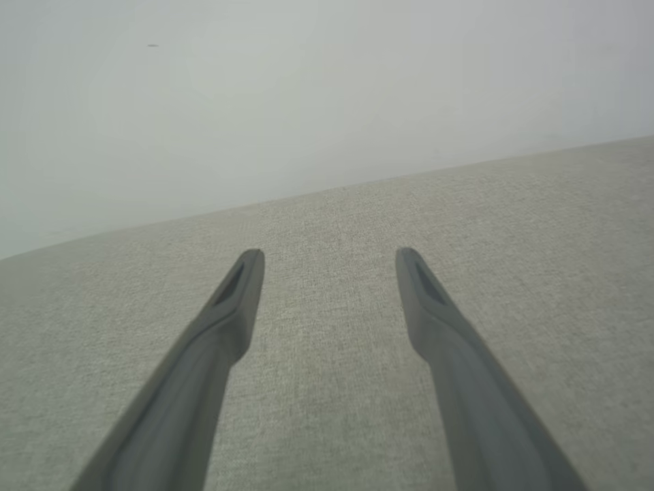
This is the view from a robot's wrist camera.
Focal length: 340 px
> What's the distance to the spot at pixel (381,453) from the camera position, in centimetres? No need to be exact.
13 centimetres
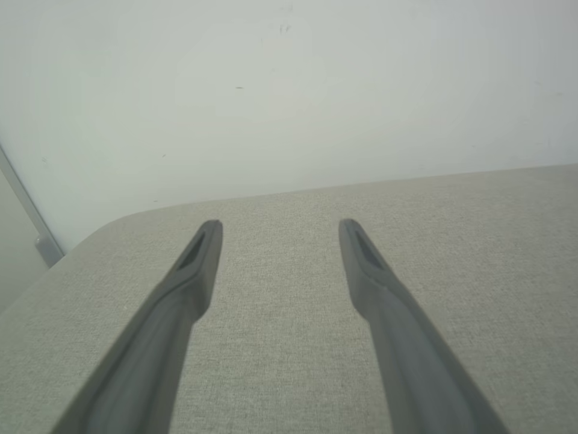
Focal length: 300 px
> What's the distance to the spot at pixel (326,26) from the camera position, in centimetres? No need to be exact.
53 centimetres
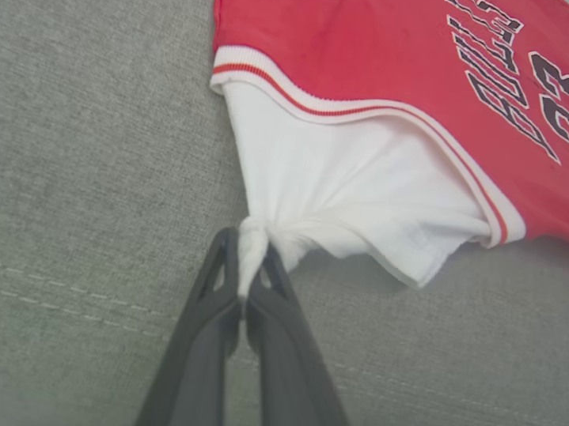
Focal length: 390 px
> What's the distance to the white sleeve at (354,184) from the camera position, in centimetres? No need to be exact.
15 centimetres
